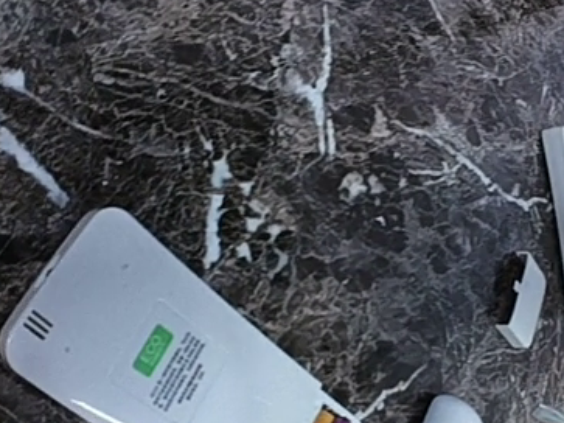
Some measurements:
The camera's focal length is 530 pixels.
Q: Can you measure the surface at <521, 422> to the surface at <392, 84>? No need to be exact. Tell me briefly.
A: Somewhere around 238 mm.
Q: Can you measure the surface at <536, 53> to the surface at <182, 209>? No need to be exact. Tell me briefly.
A: Somewhere around 331 mm.
Q: Can you measure the surface at <27, 403> to the surface at <563, 39>? No need to be exact. Tell me briefly.
A: Somewhere around 484 mm.
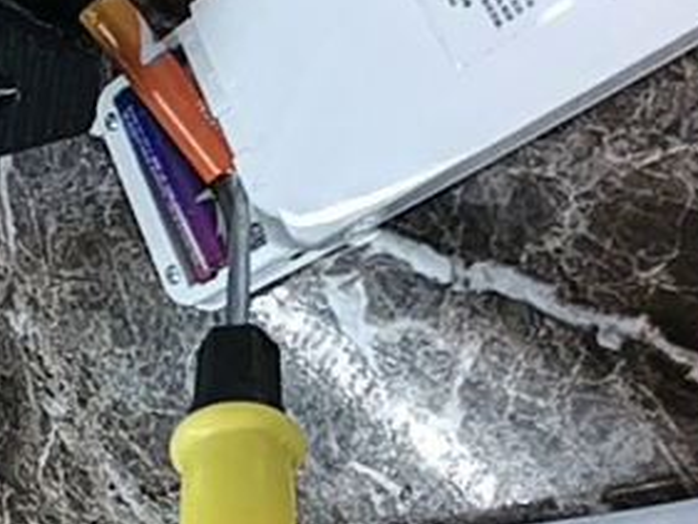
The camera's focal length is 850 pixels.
Q: Can you measure the surface at <493, 264> to the surface at <679, 88>? No need to be exact. Tell me briefly.
A: Somewhere around 46 mm.
Q: Can you measure the surface at <413, 33> to the surface at <90, 510>? No need to be exact. Tell me briefly.
A: Somewhere around 147 mm.
Q: Can you measure the surface at <202, 50> to the surface at <490, 73>? No need to be exact. Tell me briefly.
A: Somewhere around 58 mm.
